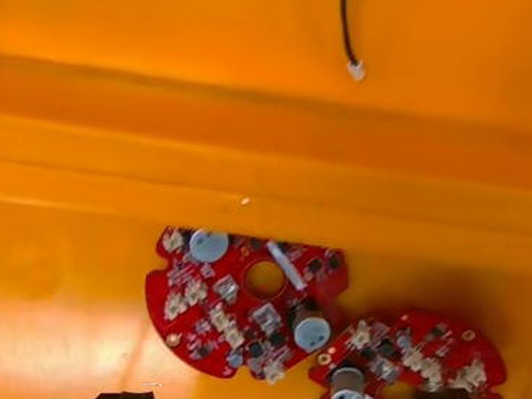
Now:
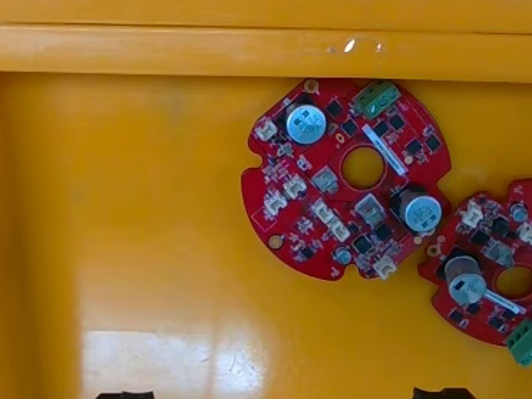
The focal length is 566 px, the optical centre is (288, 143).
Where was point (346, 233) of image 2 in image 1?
[240, 339]
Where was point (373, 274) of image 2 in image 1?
[263, 377]
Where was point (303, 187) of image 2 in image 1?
[203, 295]
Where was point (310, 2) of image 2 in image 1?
[207, 165]
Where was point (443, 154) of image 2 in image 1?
[342, 274]
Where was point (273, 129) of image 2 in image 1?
[178, 241]
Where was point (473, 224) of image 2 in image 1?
[360, 345]
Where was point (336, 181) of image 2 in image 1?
[236, 290]
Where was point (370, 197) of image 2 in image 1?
[268, 306]
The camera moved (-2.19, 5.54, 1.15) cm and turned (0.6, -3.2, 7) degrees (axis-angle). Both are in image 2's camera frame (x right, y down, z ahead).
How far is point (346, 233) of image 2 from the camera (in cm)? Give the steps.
Same point in image 1: (240, 339)
Lens distortion: small
Without the rotation = (240, 339) rotated by (-0.6, 3.2, -7) degrees = (296, 348)
Disparity in y = 348 - 233 = 115 px
Pixels from centre = 348 - 143 = 205 px
Depth = (focal length · move down - pixels from centre · move ahead) / disparity = (566 · 5.54 - 205 · 1.15) / 115 = (3135.64 - 235.75) / 115 = 2899.89 / 115 = 25.2 cm
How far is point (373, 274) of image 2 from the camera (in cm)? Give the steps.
Same point in image 1: (263, 377)
Lens distortion: small
Without the rotation = (263, 377) rotated by (-0.6, 3.2, -7) degrees = (324, 383)
Disparity in y = 383 - 274 = 109 px
Pixels from centre = 383 - 143 = 240 px
Depth = (focal length · move down - pixels from centre · move ahead) / disparity = (566 · 5.54 - 240 · 1.15) / 109 = (3135.64 - 276) / 109 = 2859.64 / 109 = 26.2 cm
